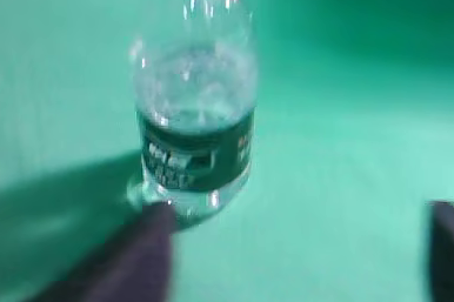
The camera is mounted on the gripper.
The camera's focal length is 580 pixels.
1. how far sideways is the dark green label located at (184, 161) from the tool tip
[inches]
2.2 inches to the left
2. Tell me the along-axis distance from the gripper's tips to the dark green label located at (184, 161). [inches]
Approx. 5.7 inches
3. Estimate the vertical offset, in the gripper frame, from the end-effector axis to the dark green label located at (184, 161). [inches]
2.3 inches down
